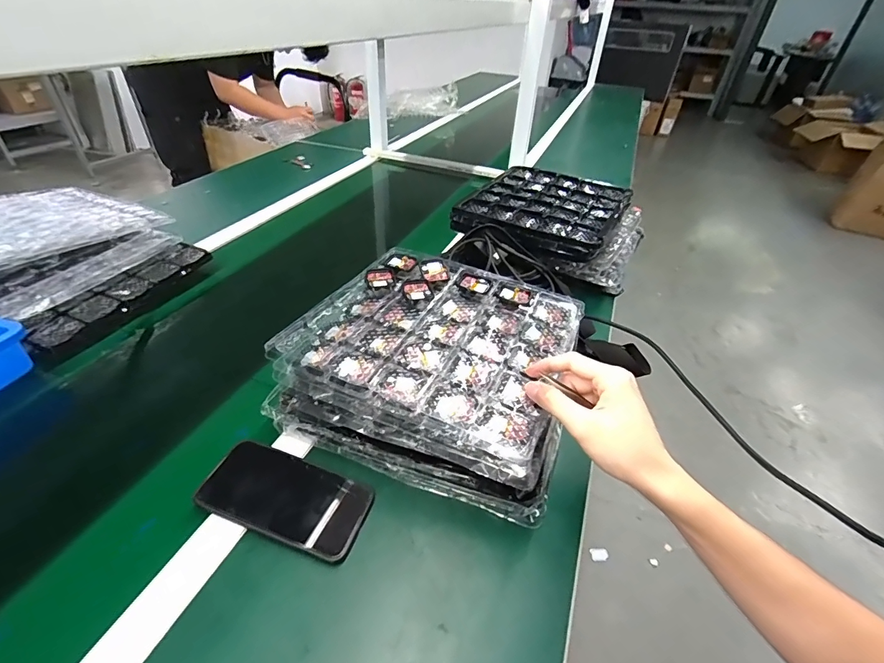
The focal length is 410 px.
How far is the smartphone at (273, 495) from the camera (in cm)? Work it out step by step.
Opposite edges: (214, 469), (359, 531)
True size across the view ~ 15.7 cm
Apparent size = sqrt((359 - 214)**2 + (531 - 469)**2) = 158 px
Depth = focal length * true size / apparent size = 410 * 15.7 / 158 = 40.7 cm
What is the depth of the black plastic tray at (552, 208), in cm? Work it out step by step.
Opposite edges: (452, 208), (605, 243)
True size across the view ~ 30.2 cm
Apparent size = sqrt((605 - 452)**2 + (243 - 208)**2) = 157 px
Depth = focal length * true size / apparent size = 410 * 30.2 / 157 = 78.9 cm
